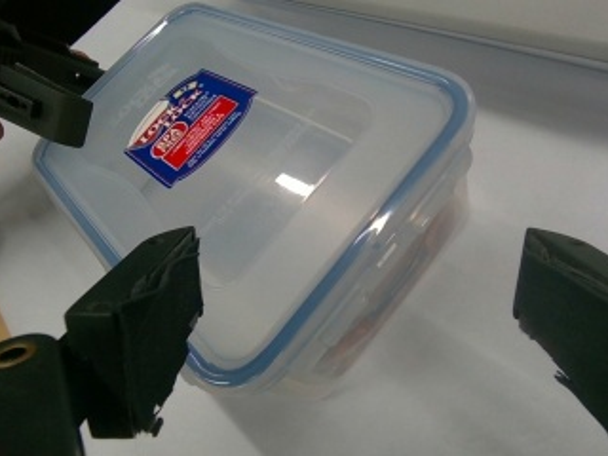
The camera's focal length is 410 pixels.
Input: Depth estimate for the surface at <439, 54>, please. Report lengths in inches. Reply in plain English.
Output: Around 9.3 in.
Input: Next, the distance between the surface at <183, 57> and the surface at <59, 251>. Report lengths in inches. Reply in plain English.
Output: It's about 6.5 in.
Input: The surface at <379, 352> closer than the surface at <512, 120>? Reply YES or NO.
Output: YES
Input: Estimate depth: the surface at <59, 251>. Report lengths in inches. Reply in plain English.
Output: Its depth is about 11.1 in.
